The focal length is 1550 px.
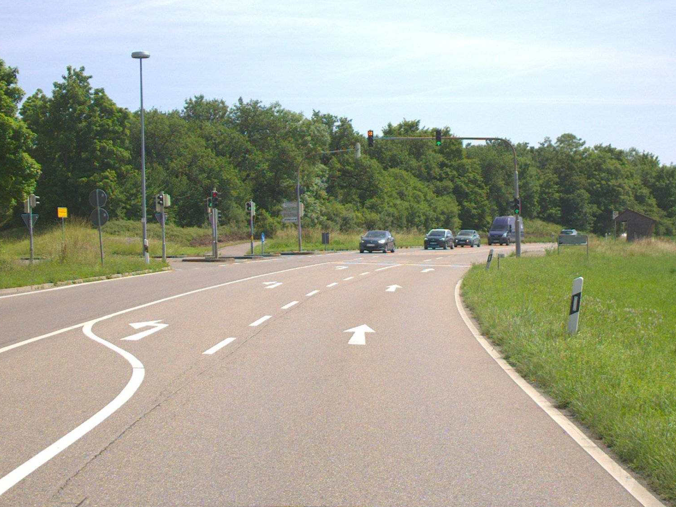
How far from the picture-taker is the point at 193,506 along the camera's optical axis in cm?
868

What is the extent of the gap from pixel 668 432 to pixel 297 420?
3.48m

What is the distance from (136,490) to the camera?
9211 millimetres

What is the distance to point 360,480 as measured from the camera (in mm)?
9685

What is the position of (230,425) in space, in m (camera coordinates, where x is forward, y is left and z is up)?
(12.31, 0.86, -1.36)

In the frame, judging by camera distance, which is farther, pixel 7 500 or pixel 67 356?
pixel 67 356

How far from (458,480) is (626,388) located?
377 cm

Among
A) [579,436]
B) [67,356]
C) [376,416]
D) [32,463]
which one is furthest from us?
[67,356]

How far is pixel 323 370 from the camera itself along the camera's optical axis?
17.6m

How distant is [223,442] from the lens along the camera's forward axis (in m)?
11.2

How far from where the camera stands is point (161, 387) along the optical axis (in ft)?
49.9

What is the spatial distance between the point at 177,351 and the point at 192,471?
32.6 ft

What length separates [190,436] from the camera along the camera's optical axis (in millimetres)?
11706

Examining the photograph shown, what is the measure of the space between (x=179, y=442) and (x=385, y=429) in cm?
183

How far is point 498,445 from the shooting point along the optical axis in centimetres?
1138

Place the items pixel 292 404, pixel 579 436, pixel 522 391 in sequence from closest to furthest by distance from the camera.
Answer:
1. pixel 579 436
2. pixel 292 404
3. pixel 522 391

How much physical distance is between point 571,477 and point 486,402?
14.7 feet

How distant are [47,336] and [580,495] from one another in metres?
14.2

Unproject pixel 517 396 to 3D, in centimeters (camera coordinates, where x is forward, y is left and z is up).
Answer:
(1494, -174, -137)

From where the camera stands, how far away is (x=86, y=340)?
2118 cm

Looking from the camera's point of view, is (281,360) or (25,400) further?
(281,360)

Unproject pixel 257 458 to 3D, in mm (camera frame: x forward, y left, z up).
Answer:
(10627, 551, -1397)

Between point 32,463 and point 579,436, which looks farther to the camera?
point 579,436
